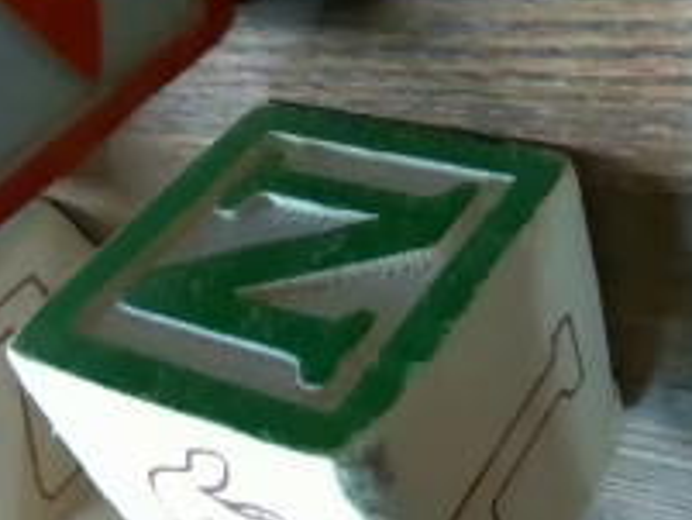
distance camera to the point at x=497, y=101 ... 79 millimetres.
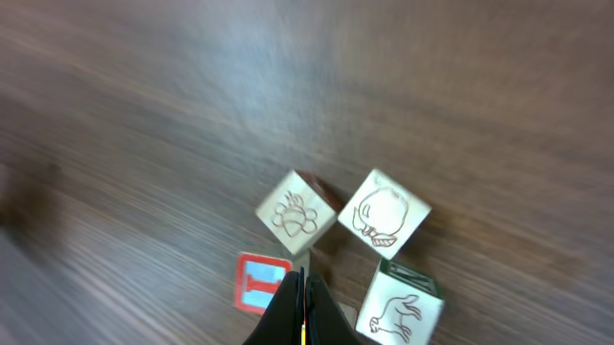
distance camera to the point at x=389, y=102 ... 168 millimetres.
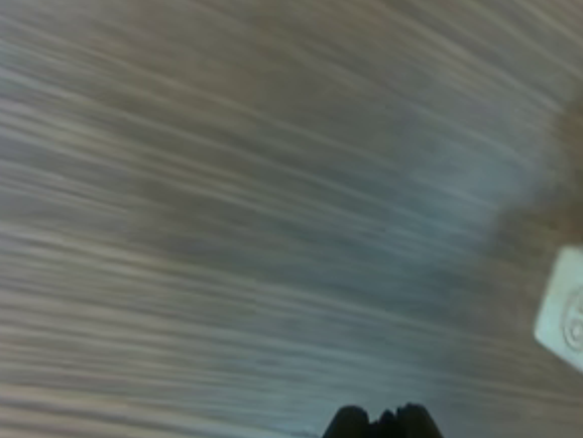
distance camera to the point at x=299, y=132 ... 141 millimetres.
